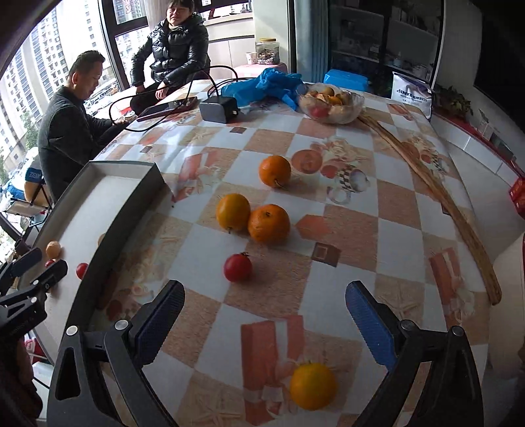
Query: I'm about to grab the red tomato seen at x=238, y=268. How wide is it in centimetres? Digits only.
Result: 2.5
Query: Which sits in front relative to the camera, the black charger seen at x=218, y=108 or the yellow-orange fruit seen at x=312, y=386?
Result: yellow-orange fruit
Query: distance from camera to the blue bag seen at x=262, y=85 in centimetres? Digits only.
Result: 32.9
